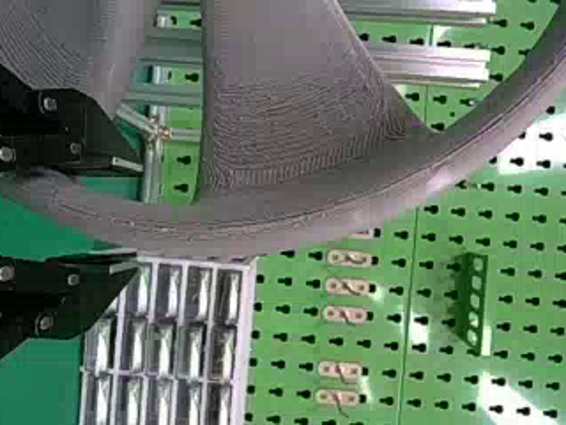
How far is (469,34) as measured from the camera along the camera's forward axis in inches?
26.83

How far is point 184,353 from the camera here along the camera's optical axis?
20.60 inches

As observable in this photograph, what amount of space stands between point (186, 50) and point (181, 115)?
0.422 meters

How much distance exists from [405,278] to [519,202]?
0.813 feet

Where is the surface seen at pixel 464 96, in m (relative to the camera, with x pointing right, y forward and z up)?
(0.329, 0.681, 0.210)

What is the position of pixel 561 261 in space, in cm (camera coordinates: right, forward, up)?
(50.5, 66.9, -8.8)

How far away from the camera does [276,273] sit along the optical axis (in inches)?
26.87

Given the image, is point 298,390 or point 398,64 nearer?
point 398,64

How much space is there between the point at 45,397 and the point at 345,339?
455 mm

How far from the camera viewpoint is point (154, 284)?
1.758ft

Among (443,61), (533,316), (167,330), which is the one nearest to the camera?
(443,61)

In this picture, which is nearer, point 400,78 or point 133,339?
point 400,78

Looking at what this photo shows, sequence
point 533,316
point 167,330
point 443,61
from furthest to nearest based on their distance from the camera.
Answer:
point 533,316
point 167,330
point 443,61

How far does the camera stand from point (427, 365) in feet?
2.207

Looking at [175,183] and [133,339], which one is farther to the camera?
[175,183]

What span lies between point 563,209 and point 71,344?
82.8 cm

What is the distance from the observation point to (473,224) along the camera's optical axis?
67.5 centimetres

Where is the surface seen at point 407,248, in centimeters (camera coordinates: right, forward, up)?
(22.4, 67.7, -6.5)

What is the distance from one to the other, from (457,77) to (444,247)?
17.55 inches

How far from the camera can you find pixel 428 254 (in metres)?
0.677

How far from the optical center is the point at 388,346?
0.676 metres

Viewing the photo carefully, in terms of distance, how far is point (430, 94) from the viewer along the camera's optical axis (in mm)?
681

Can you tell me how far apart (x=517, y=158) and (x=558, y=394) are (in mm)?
433
